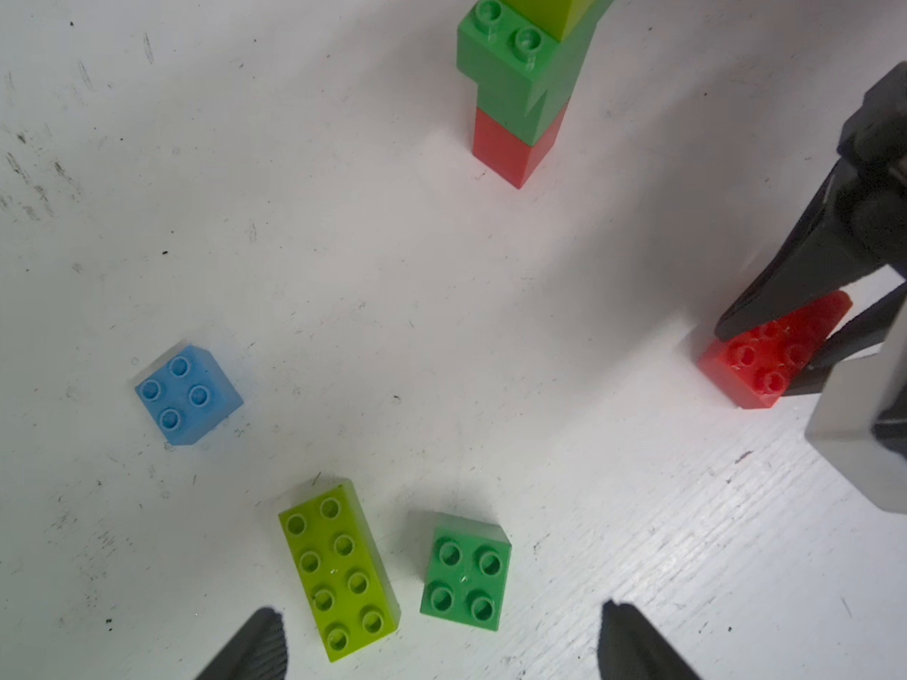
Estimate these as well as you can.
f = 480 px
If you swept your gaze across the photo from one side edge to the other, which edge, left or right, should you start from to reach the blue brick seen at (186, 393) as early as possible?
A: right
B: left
B
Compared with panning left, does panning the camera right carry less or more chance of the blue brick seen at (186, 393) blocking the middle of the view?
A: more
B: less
B
